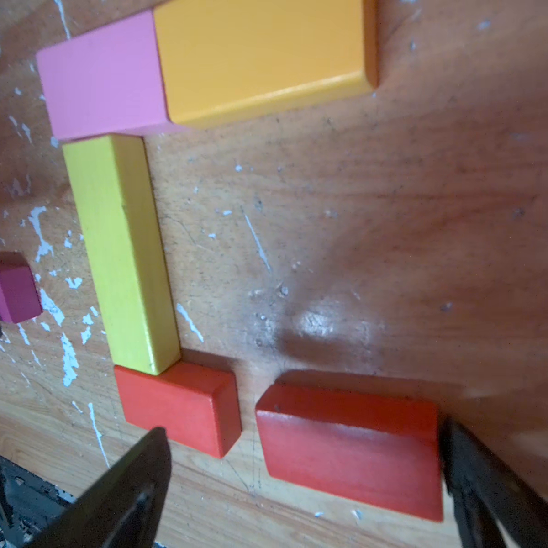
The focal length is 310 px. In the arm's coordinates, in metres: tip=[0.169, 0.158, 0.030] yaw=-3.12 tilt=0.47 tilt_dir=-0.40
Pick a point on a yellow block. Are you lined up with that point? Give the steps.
Yellow block: pixel (107, 164)
Spot straight below the gripper: (318, 429)
Gap right in the picture ~ -0.087 m
Gap up in the picture ~ 0.078 m
Picture right, in the arm's axes = (cos(yaw), sin(yaw)) = (cos(-3.12), sin(-3.12)) = (-1.000, -0.022)
Picture up, in the arm's axes = (-sin(yaw), cos(yaw)) = (0.022, -1.000)
Move = gap right * picture right + gap up * picture up = -0.087 * (-1.000, -0.022) + 0.078 * (0.022, -1.000) = (0.089, -0.076) m
Goal = tip + move = (0.169, 0.158) + (0.089, -0.076) = (0.258, 0.082) m
Length of the move = sqrt(0.089**2 + (-0.076)**2) = 0.117 m
Lined up (within 0.02 m)? 0.117 >= 0.02, so no
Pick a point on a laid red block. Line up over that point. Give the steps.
Laid red block: pixel (186, 400)
Spot straight below the gripper: (318, 429)
Gap right in the picture ~ -0.059 m
Gap up in the picture ~ -0.010 m (as if seen from straight overhead; perspective puts the point's pixel above the landing spot)
Picture right, in the arm's axes = (cos(yaw), sin(yaw)) = (cos(-3.12), sin(-3.12)) = (-1.000, -0.022)
Picture up, in the arm's axes = (-sin(yaw), cos(yaw)) = (0.022, -1.000)
Move = gap right * picture right + gap up * picture up = -0.059 * (-1.000, -0.022) + (-0.010) * (0.022, -1.000) = (0.059, 0.011) m
Goal = tip + move = (0.169, 0.158) + (0.059, 0.011) = (0.228, 0.169) m
Length of the move = sqrt(0.059**2 + 0.011**2) = 0.060 m
Lined up to begin with (within 0.02 m)? 0.060 >= 0.02, so no
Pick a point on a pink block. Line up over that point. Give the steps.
Pink block: pixel (100, 75)
Spot straight below the gripper: (318, 429)
Gap right in the picture ~ -0.082 m
Gap up in the picture ~ 0.105 m
Picture right, in the arm's axes = (cos(yaw), sin(yaw)) = (cos(-3.12), sin(-3.12)) = (-1.000, -0.022)
Picture up, in the arm's axes = (-sin(yaw), cos(yaw)) = (0.022, -1.000)
Move = gap right * picture right + gap up * picture up = -0.082 * (-1.000, -0.022) + 0.105 * (0.022, -1.000) = (0.084, -0.103) m
Goal = tip + move = (0.169, 0.158) + (0.084, -0.103) = (0.253, 0.055) m
Length of the move = sqrt(0.084**2 + (-0.103)**2) = 0.133 m
Lined up to begin with (within 0.02 m)? 0.133 >= 0.02, so no
